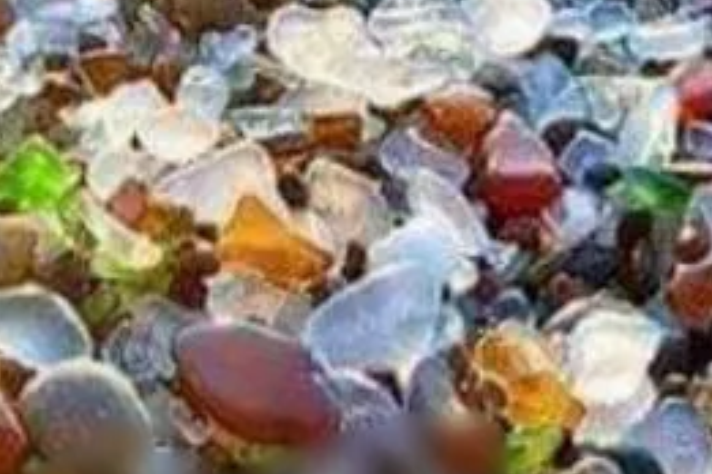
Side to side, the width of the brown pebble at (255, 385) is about 18 millimetres.
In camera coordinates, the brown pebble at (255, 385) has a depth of 473 millimetres.
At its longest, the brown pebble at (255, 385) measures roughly 30 millimetres.
